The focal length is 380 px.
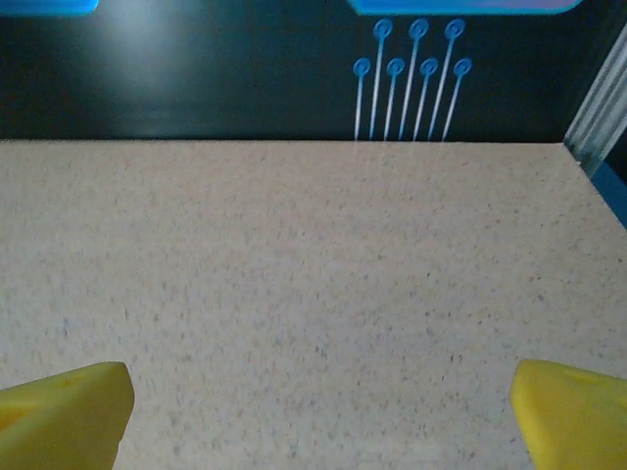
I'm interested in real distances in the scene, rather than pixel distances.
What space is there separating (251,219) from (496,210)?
9.75 inches

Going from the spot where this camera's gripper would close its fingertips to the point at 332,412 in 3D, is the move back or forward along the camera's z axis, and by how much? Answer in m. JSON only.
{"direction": "forward", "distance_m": 0.164}

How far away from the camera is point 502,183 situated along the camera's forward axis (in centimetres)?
41.7

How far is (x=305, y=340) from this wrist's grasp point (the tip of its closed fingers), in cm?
20.4

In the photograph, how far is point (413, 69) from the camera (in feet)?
1.378

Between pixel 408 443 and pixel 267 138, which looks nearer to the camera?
pixel 408 443

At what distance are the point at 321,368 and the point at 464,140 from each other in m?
0.352

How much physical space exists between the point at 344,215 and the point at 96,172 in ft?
0.941

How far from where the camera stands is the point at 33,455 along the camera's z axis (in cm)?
6.4

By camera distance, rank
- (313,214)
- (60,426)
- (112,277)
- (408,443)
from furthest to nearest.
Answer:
1. (313,214)
2. (112,277)
3. (408,443)
4. (60,426)

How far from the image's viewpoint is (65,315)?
0.308 m

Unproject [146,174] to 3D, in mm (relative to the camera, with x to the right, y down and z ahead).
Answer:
(-190, -72, 430)

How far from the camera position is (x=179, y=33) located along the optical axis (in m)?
0.394

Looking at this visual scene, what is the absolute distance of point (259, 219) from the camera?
1.248 ft

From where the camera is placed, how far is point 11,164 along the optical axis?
445 mm

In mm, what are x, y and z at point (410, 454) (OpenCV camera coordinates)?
(60, 136, 239)

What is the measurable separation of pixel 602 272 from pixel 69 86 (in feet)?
1.902

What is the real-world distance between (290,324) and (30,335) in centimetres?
20.3

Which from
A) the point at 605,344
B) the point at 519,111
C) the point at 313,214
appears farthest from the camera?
the point at 519,111

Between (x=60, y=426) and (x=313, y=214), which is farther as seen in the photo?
(x=313, y=214)

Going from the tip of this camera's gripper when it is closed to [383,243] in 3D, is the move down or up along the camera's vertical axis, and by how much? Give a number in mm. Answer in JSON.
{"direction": "up", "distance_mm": 30}

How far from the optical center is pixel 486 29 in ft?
1.280

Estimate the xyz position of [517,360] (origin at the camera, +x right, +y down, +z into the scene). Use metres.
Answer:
(0.149, 0.090, 0.280)

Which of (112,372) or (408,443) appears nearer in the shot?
(112,372)

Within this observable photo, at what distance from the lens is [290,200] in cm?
39.9

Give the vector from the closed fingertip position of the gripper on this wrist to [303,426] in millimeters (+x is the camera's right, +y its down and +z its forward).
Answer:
(-9, 89, 158)

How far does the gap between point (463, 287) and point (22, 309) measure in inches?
14.47
